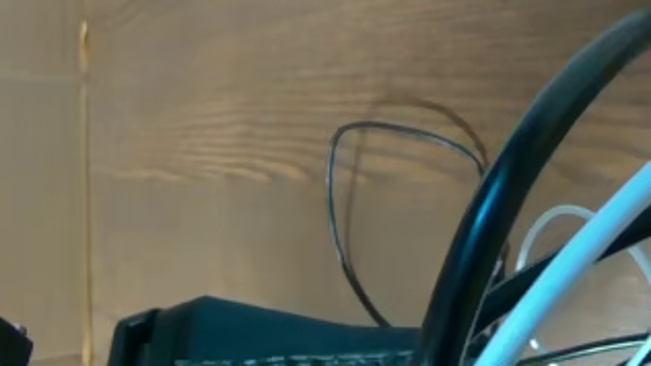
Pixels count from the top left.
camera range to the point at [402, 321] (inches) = 19.4
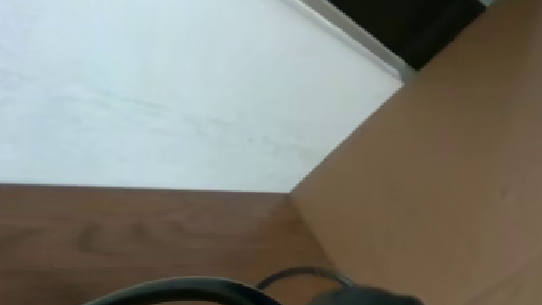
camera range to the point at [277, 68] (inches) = 27.7
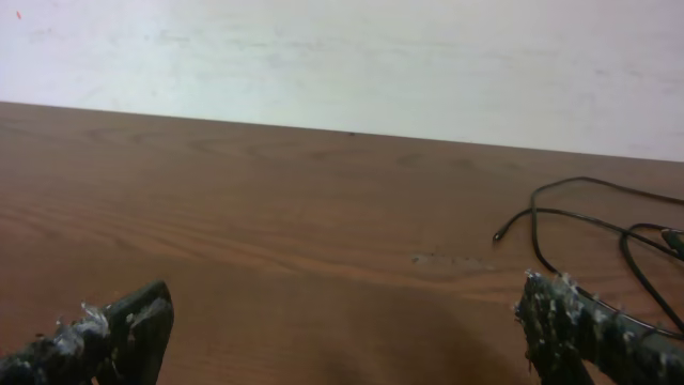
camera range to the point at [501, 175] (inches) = 19.7
